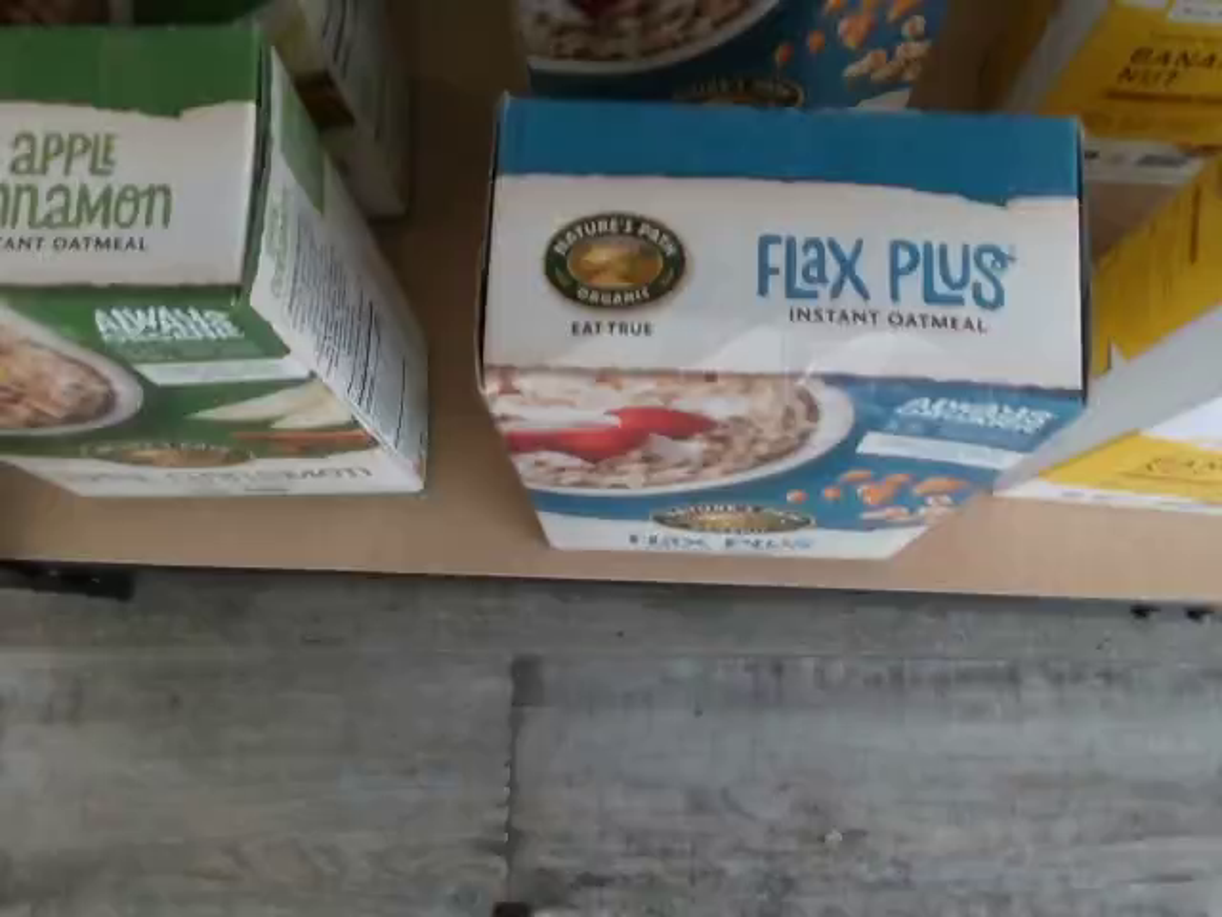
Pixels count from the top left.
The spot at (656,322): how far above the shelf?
20.5 cm

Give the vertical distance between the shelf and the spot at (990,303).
20.5 cm

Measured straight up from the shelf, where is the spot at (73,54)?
19.9 cm

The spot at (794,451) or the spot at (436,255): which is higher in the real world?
the spot at (794,451)

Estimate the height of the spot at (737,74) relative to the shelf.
10.1 cm

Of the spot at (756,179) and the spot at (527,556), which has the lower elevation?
the spot at (527,556)

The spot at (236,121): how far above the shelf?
20.0 cm

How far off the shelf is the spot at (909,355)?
20.6 cm

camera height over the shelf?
42.9 cm

